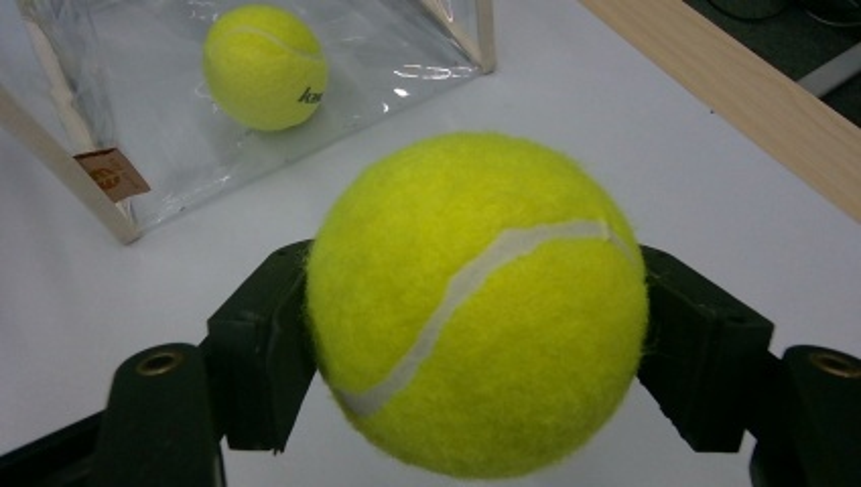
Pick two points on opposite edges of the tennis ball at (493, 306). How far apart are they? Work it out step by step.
Physical size ≈ 5.8 cm
Edge pixels: (307, 306), (646, 306)
Size in the image = 646 - 307 = 339 px
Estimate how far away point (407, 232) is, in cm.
6.7
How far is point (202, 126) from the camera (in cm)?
27.4
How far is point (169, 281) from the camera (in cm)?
23.1
